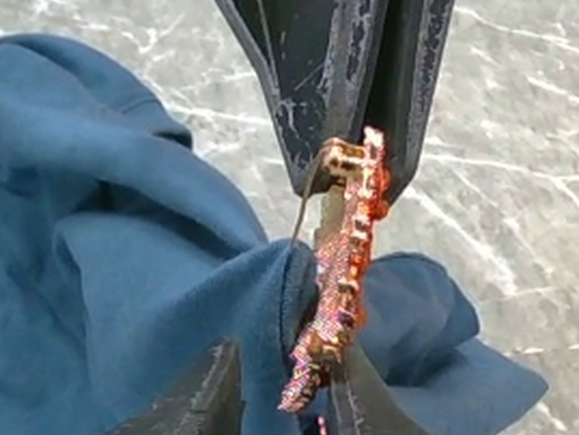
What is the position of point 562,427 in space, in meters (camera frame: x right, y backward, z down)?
(0.134, -0.406, 0.103)

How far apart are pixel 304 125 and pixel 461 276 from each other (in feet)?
1.085

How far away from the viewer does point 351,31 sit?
0.448 ft

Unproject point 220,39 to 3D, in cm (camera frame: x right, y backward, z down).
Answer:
(-4.5, -56.5, -11.7)

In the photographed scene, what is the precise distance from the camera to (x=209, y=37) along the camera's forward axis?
0.567 meters

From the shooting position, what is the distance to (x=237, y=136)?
514 mm

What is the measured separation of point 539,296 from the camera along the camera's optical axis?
45.1cm

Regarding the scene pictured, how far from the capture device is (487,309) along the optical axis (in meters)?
0.445

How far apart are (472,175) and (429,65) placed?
14.52 inches

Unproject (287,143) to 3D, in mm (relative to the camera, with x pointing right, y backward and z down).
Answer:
(0, -149, -13)

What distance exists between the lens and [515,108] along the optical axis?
53.4 cm

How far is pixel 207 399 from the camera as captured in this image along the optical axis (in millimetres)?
114

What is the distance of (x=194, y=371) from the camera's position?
0.125 m

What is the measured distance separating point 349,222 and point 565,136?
0.420m

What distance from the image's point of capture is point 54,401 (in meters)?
0.389
